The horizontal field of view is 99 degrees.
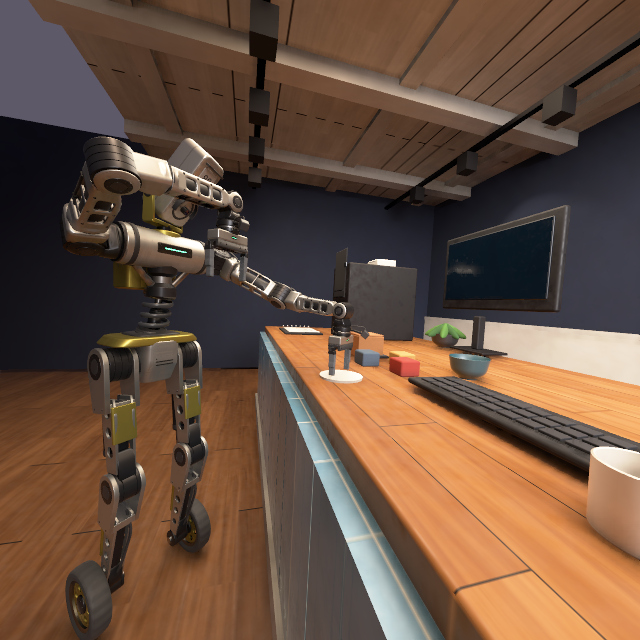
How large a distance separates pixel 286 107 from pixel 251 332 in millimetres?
2887

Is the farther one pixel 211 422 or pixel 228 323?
pixel 228 323

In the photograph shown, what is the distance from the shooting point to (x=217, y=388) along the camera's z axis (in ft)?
10.99

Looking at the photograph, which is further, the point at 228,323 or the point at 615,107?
the point at 228,323

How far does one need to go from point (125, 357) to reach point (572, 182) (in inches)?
162.25

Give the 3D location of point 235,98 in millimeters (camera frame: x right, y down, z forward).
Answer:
(-801, -2100, 2583)

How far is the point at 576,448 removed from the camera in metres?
0.44

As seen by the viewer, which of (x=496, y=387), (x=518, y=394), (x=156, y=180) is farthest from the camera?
(x=496, y=387)

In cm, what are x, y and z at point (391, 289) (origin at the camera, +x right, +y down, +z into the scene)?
(52.5, -22.4, 200.0)

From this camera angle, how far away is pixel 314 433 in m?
0.65

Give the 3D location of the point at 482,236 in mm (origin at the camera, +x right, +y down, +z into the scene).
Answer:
(1002, -515, 1680)

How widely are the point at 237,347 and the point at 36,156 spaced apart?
3492 mm

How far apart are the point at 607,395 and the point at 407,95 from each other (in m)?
2.57

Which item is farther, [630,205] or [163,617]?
[630,205]

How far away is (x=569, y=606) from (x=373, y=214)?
494.3 cm

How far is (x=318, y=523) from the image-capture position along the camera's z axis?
485 mm

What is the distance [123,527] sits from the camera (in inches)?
35.01

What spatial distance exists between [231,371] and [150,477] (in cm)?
257.8

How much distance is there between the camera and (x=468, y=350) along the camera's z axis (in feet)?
5.26

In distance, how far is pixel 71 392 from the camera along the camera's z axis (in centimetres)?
296.4

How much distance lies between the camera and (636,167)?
7.802ft

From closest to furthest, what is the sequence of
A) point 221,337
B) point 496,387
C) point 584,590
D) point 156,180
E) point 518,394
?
point 584,590 → point 156,180 → point 518,394 → point 496,387 → point 221,337

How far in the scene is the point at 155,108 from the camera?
2777 millimetres
